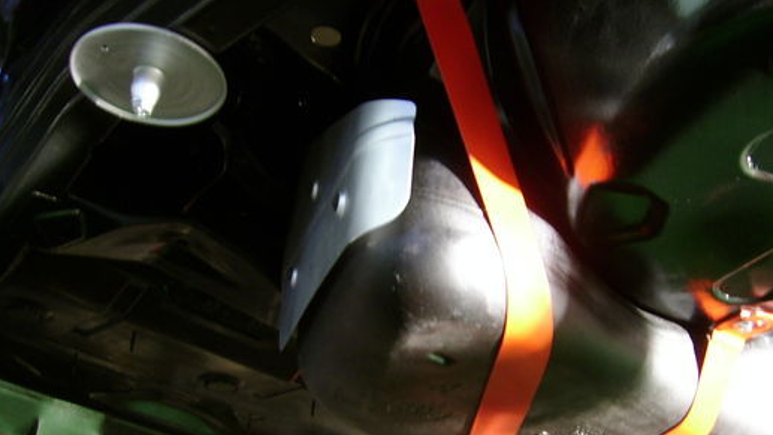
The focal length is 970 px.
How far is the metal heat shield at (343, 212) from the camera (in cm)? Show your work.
Opposite edges: (353, 111), (289, 342)
Real size ~ 20.0 cm
Size in pixels = sqrt((353 - 289)**2 + (342 - 111)**2) = 240 px
Distance = focal length * real size / size in pixels = 970 * 20.0 / 240 = 80.8 cm
